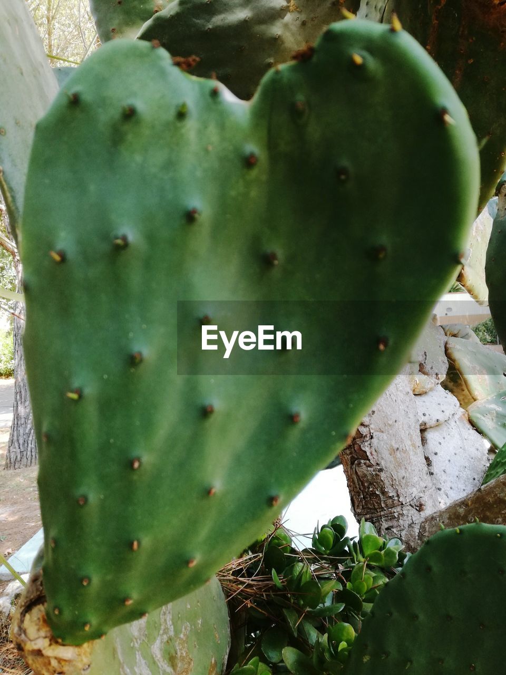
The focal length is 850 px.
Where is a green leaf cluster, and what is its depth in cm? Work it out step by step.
Pixel: (309, 598)
Opposite edges: (232, 671), (379, 536)
Span in the image = sqrt((379 - 232)^2 + (671 - 536)^2) = 200 px
Physical span ≈ 18.0 cm
Distance = focal length * physical span / span in the image = 850 * 18.0 / 200 = 76.5 cm
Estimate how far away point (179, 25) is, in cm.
68.3
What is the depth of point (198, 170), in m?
0.494
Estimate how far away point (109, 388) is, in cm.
48.9
